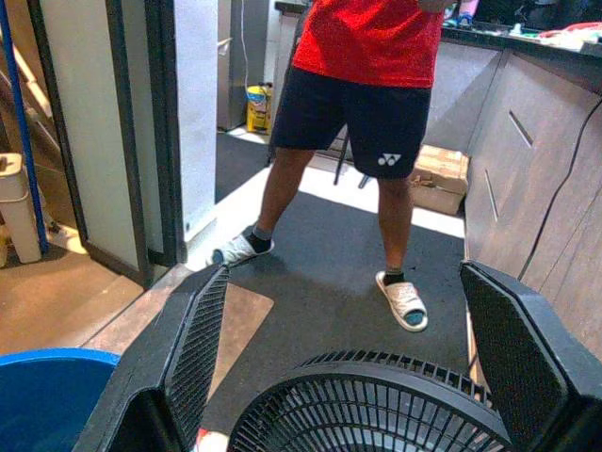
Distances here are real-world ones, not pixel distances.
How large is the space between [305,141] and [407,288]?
1.898ft

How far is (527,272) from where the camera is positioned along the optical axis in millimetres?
883

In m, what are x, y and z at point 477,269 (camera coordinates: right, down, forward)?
(0.047, 0.012, 0.101)

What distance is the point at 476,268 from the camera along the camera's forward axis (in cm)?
10.2

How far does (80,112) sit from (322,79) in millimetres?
656

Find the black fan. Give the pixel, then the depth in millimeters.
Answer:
[367,403], 316 millimeters

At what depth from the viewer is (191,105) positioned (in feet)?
3.67

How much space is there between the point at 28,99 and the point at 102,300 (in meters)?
0.65

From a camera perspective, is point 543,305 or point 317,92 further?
point 317,92

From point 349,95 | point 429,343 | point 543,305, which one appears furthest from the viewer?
point 429,343

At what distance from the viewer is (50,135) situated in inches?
47.17

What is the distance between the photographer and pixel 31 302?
1.11 metres

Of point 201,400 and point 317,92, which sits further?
point 317,92

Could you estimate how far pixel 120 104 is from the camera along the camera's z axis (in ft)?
3.04

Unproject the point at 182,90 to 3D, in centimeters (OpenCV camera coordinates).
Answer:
(-33.3, -37.9, 106.0)

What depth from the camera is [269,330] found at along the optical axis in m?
1.12

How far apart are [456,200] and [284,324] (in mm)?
1126

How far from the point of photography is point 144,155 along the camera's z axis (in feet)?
3.54
